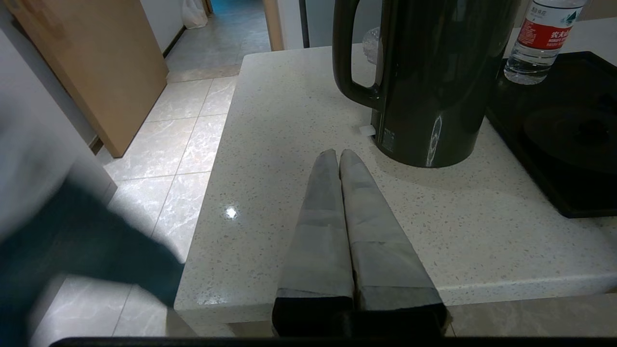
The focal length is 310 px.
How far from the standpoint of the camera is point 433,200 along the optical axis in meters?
0.373

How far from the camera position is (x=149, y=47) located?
2.714m

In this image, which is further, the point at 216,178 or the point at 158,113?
the point at 158,113

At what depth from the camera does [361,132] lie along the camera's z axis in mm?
484

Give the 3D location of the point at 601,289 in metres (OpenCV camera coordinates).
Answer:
(0.277, 0.106, 0.301)

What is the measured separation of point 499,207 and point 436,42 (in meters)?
0.196

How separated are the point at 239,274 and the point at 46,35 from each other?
6.135 feet

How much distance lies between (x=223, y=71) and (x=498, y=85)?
9.782 ft

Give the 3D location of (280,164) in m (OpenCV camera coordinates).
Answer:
(-0.042, -0.021, 0.443)

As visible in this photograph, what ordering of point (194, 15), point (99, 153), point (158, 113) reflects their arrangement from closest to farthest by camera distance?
point (99, 153) < point (158, 113) < point (194, 15)

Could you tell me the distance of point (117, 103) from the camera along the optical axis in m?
2.060

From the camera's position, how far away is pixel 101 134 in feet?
6.192

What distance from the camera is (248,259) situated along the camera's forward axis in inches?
13.04

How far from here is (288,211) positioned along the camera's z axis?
0.376 m

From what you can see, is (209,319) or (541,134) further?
(541,134)

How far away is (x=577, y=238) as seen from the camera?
12.56 inches

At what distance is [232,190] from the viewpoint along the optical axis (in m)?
0.411

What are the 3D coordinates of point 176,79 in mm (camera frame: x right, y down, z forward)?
(-1289, -952, 3013)

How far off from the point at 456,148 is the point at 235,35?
4.148 m

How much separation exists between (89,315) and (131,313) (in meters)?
0.178

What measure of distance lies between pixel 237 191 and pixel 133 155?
6.494 feet

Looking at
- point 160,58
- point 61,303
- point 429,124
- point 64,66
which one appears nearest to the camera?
point 429,124

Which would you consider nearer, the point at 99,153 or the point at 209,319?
the point at 209,319
